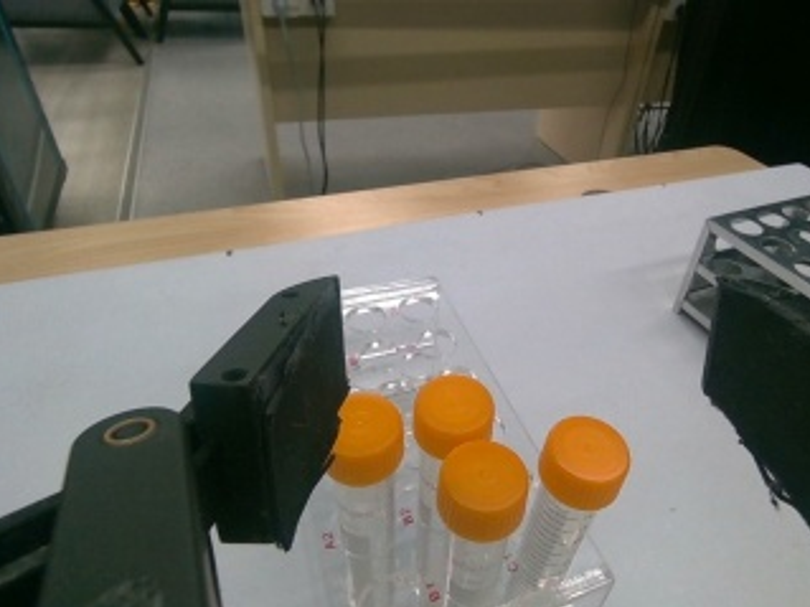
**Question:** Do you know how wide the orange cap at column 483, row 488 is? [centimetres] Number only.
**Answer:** 2.0

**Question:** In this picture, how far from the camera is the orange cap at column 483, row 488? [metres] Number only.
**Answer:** 0.123

